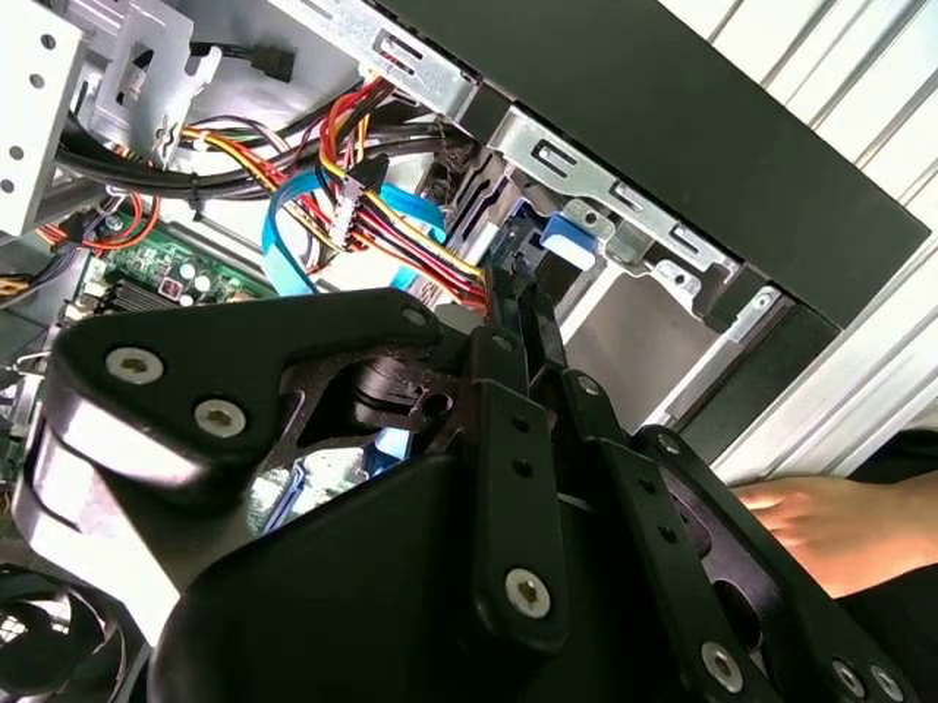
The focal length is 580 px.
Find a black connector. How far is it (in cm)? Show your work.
Pixel: (274, 62)
Edge pixels: (251, 56), (291, 68)
Span in the image = √((291 - 251)² + (68 - 56)²) = 42 px
Real span ≈ 2.0 cm
Distance from the camera = focal length × real span / span in the image = 580 × 2.0 / 42 = 27.6 cm
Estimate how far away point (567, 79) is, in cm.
13.9
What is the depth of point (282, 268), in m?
0.14
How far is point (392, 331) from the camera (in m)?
0.11
